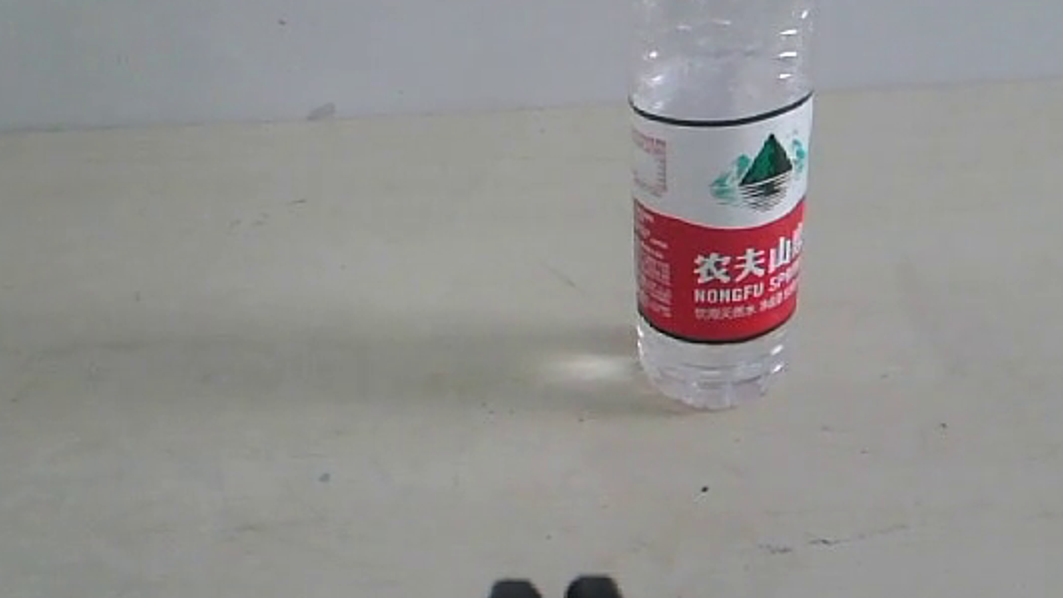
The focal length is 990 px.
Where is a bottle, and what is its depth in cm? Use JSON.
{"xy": [721, 87], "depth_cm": 32.2}
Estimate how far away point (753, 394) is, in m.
0.400
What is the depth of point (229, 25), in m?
0.638
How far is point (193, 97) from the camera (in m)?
0.671
